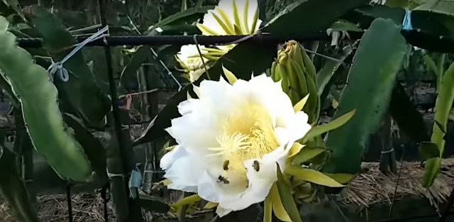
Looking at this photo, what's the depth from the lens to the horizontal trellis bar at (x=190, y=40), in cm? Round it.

120 centimetres.

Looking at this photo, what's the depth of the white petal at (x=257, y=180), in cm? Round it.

96 centimetres.

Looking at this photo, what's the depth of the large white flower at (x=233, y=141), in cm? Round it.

101 centimetres.

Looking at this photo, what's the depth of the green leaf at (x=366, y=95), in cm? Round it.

108 centimetres.

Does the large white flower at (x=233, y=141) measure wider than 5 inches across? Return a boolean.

True

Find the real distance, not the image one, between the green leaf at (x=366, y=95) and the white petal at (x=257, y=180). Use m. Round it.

0.23 metres.

